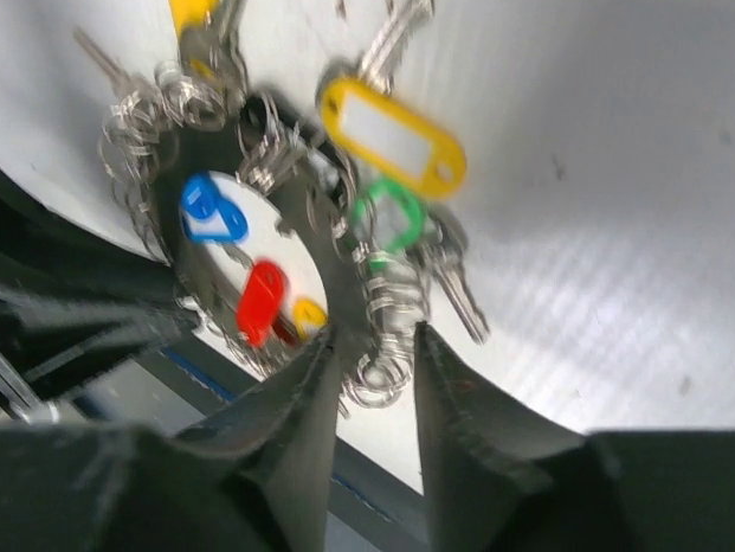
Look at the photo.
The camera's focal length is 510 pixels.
How far off is the silver key @ (381, 59) from the yellow tag @ (385, 134)?
2.1 cm.

From where this photo was taken, how far away is the yellow tag @ (385, 134)?
15.1 cm.

So how long's the yellow tag @ (385, 134)?
5.0 cm.

